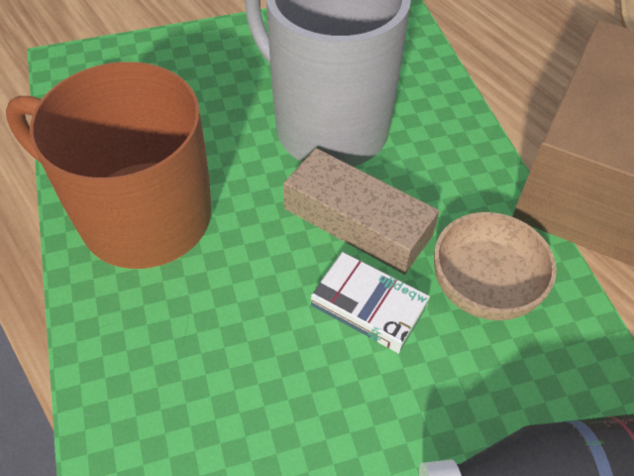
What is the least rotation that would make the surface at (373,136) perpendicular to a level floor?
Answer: 2 deg
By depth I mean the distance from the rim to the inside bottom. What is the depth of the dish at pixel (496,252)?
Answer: 1.7 centimeters
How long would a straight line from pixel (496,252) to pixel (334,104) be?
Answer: 12.4 centimeters
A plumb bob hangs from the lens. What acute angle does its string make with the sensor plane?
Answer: 54 deg
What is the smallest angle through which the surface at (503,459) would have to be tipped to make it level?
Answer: 34 deg
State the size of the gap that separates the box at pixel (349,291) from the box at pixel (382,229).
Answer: 1.2 centimeters
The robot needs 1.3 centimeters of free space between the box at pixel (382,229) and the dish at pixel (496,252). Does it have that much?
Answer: no
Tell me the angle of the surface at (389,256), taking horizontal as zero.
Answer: 90 deg
